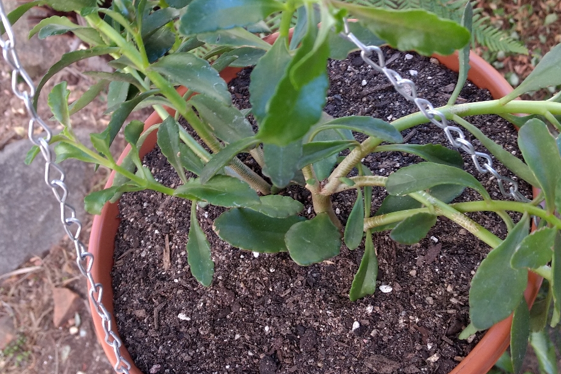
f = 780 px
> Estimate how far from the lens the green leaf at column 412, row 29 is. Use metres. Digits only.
0.338
